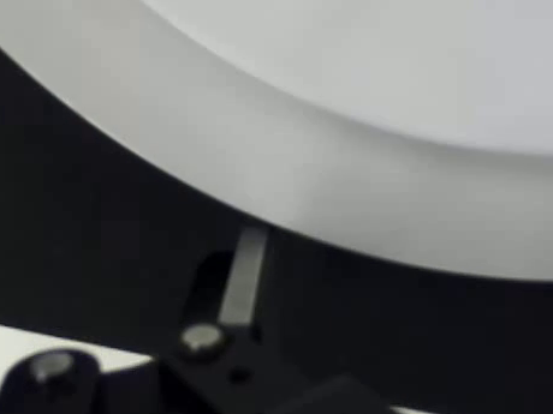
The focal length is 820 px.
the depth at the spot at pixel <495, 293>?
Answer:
Estimated at 17.7 centimeters.
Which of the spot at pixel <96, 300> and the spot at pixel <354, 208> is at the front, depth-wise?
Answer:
Looks like the spot at pixel <354, 208>.
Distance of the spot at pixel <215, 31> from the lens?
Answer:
Maybe 14.2 centimeters.
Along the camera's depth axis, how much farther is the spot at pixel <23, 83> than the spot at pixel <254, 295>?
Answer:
3.9 centimeters, approximately.
